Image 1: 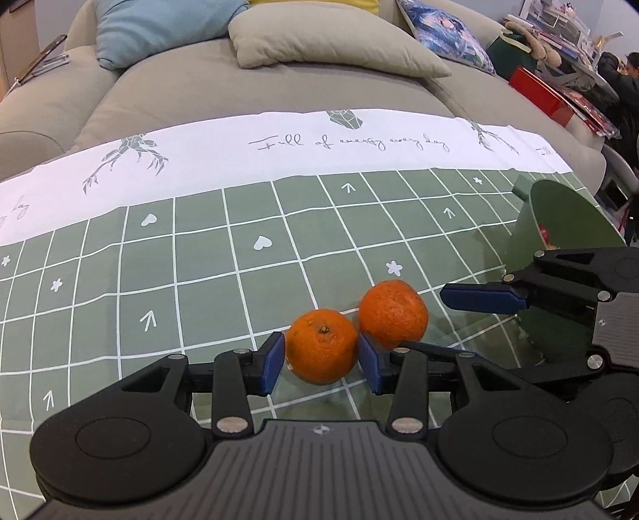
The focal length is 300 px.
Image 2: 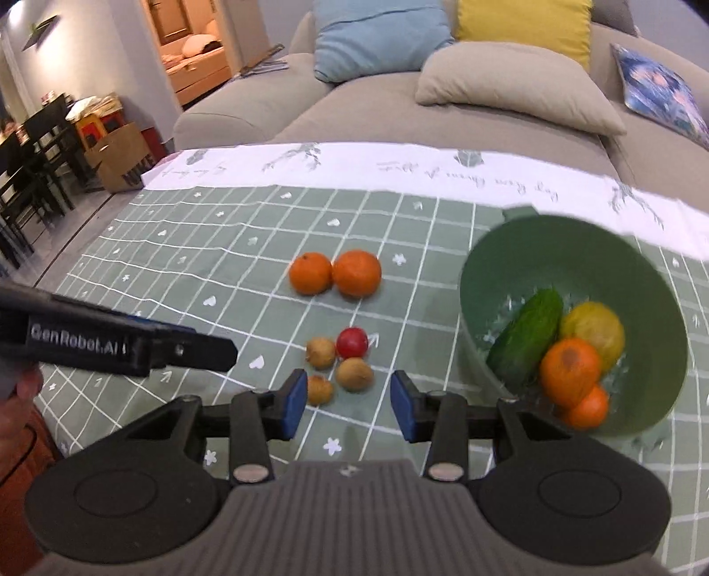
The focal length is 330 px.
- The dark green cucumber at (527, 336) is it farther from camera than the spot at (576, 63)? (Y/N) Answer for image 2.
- N
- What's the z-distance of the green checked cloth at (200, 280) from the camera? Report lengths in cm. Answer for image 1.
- 20.2 cm
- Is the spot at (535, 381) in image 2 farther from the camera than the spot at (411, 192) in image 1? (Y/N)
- N
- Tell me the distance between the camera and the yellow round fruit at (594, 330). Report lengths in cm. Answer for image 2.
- 19.2 cm
